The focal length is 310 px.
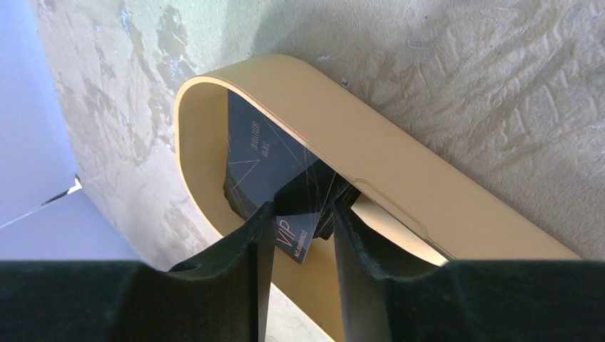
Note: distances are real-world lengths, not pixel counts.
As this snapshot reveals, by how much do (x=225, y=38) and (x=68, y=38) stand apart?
219mm

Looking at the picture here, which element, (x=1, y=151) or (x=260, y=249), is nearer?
(x=260, y=249)

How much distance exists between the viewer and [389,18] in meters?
0.103

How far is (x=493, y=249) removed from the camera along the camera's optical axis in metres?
0.088

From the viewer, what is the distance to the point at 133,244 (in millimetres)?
595

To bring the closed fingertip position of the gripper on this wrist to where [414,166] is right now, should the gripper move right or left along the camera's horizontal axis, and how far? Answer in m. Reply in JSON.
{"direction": "right", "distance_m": 0.036}

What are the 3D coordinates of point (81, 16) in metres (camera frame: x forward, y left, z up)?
(0.238, 0.177, 0.124)

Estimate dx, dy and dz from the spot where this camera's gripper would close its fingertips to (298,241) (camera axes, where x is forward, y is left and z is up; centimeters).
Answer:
(0.4, 0.3, -1.7)

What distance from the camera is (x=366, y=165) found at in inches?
3.68

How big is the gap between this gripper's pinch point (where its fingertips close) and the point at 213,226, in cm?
5.7

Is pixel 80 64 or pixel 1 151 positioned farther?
pixel 1 151

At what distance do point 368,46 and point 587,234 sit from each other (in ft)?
0.315

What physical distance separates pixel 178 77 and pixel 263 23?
0.090 m

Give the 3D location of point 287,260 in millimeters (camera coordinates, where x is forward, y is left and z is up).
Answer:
(171, 12, -47)

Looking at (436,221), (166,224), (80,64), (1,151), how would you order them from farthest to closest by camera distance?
(1,151)
(166,224)
(80,64)
(436,221)

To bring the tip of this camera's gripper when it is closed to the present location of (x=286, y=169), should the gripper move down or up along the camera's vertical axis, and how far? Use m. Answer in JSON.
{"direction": "up", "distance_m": 0.018}

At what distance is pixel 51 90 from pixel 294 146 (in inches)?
17.74

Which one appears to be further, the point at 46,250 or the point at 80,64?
the point at 46,250

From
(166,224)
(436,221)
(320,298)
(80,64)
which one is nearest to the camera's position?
(436,221)

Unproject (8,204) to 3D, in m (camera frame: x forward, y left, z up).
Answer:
(0.555, 0.542, -0.051)

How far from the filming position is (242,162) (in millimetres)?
148

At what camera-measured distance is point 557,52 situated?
0.081 meters

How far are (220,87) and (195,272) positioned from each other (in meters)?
0.086

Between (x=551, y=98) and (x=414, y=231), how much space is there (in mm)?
55

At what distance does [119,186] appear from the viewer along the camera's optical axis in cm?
43.4

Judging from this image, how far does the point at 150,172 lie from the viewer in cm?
32.3

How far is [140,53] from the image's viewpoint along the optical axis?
0.213m
